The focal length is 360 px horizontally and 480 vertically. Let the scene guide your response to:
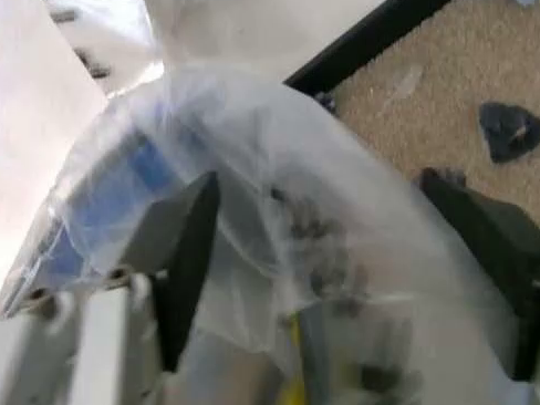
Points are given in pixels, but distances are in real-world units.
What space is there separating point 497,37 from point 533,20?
0.116 ft

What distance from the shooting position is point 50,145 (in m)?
0.506

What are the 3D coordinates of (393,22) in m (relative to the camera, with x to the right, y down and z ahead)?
(0.159, -0.173, 0.447)

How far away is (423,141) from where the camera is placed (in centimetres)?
39.9

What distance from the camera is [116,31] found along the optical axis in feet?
1.128

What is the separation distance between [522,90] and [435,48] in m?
0.109

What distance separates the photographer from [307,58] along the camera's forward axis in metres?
0.475

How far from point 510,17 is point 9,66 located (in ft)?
1.909

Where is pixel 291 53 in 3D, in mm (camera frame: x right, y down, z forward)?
(28, -147, 466)

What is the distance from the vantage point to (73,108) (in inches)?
18.59

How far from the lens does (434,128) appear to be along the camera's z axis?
0.396 m

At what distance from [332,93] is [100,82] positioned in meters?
0.292

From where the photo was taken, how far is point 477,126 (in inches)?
14.48

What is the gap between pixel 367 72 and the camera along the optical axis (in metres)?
0.475

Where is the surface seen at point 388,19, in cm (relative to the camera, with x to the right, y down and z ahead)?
(15.2, -17.6, 44.6)

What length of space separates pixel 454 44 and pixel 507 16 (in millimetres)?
58

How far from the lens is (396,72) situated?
1.473 ft

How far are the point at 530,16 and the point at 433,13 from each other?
0.108 metres
